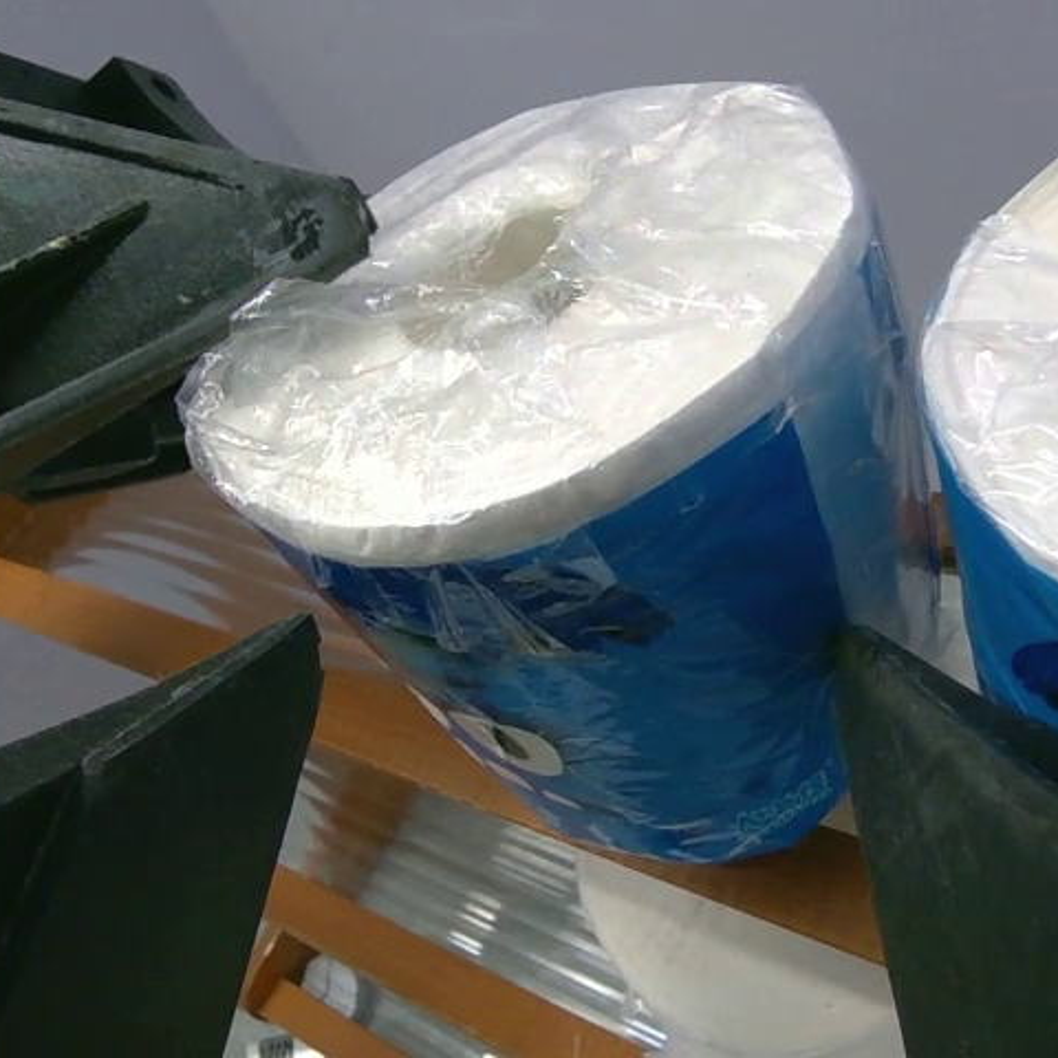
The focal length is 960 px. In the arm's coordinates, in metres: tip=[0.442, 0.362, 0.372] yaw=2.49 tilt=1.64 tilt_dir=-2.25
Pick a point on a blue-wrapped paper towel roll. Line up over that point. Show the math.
Blue-wrapped paper towel roll: at (552, 430)
Where the gripper would land: (569, 644)
Error right in the picture ≈ 0.015 m
Error up in the picture ≈ -0.002 m
Picture right, in the arm's axes = (cos(yaw), sin(yaw)) = (cos(2.49), sin(2.49)) = (-0.795, 0.606)
Picture up, in the arm's axes = (-sin(yaw), cos(yaw)) = (-0.606, -0.795)
Move = error right × picture right + error up × picture up = 0.015 × (-0.795, 0.606) + (-0.002) × (-0.606, -0.795) = (-0.011, 0.011) m
Target = tip + move = (0.442, 0.362) + (-0.011, 0.011) = (0.431, 0.373) m
Length of the move = √((-0.011)² + 0.011²) = 0.016 m
Lined up to begin with (within 0.02 m)? 0.016 < 0.02, so yes
